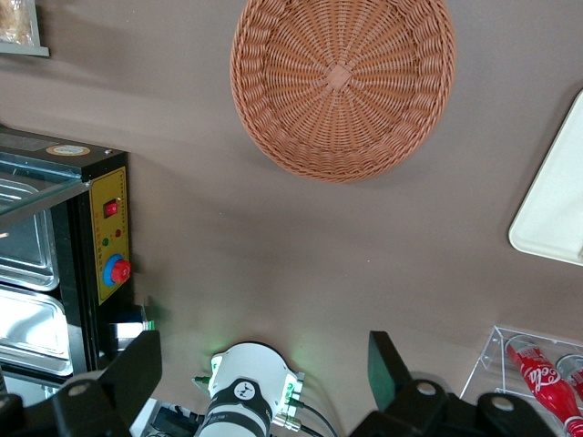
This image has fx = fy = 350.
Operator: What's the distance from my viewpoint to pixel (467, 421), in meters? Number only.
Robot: 0.098
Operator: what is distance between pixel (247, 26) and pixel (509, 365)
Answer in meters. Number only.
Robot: 0.732
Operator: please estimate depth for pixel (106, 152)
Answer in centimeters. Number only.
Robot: 57.9
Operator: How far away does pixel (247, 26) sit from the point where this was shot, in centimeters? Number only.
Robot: 46.4
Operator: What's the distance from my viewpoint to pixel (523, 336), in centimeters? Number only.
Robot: 64.0
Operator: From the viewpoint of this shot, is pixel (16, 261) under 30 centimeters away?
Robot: Nope
